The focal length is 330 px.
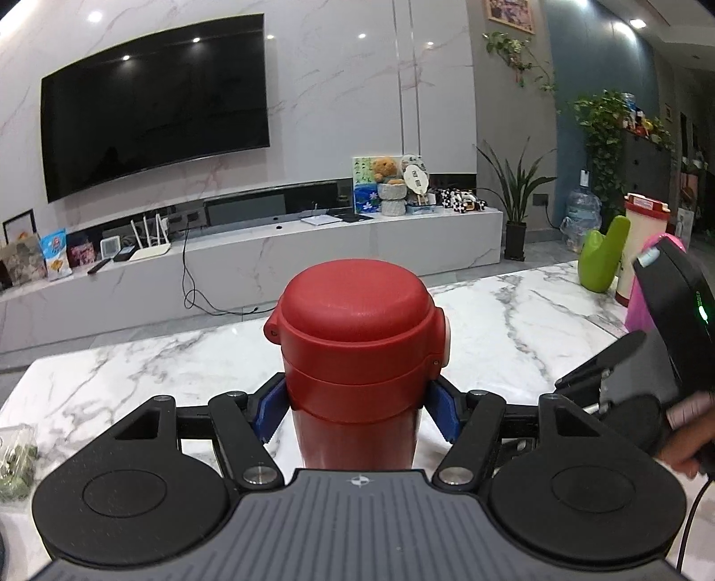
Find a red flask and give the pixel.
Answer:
(358, 331)

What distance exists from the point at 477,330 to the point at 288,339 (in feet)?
1.19

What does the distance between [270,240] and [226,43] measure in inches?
38.76

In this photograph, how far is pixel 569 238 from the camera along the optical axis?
80.72 inches

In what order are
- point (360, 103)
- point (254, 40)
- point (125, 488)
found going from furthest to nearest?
point (360, 103)
point (254, 40)
point (125, 488)

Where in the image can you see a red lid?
(646, 207)

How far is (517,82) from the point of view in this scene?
1.66 metres

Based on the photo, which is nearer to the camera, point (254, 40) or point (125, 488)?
point (125, 488)

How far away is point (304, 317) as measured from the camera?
0.348 ft

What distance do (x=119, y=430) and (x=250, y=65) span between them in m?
1.62

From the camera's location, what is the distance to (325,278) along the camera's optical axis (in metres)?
0.12

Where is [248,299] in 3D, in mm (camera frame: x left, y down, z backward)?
(501, 3, -1454)

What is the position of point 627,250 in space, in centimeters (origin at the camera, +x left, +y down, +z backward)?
(-45.0, -8.1, -42.2)

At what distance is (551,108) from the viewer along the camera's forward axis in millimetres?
1794

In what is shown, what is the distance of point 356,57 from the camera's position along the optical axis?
137.8cm

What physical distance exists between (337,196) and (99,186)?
1.27 m

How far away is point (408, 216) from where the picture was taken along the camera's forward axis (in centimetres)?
159.5

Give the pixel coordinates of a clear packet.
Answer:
[16,465]

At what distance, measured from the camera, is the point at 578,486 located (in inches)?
1.90

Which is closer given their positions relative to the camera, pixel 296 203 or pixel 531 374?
pixel 531 374
